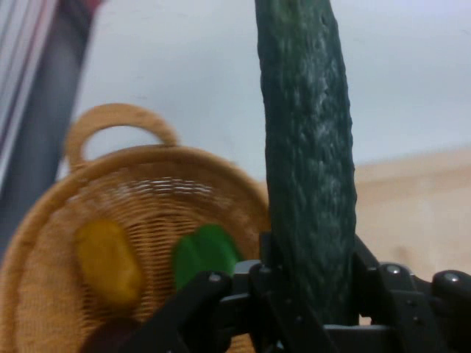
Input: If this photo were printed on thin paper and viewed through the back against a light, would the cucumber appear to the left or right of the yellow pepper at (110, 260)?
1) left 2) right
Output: 1
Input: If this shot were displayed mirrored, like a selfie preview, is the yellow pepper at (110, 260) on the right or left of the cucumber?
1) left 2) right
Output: 2
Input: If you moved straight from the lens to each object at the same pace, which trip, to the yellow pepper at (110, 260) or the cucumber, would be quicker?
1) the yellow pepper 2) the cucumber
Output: 2
